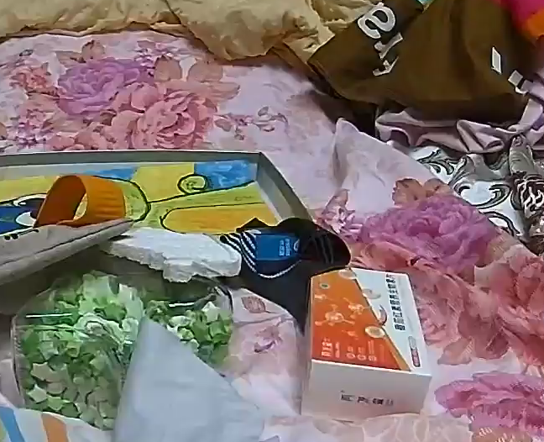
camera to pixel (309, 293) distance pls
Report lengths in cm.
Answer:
Pixel (309, 293) sits about 45.2 cm away.
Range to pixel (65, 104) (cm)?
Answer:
Close to 82.9 cm.
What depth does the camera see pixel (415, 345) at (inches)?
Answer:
Its depth is about 15.5 in.
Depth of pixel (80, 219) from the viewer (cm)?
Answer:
Around 41.5 cm.
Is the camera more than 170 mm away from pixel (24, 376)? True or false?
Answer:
true
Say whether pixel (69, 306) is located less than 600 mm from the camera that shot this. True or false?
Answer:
true
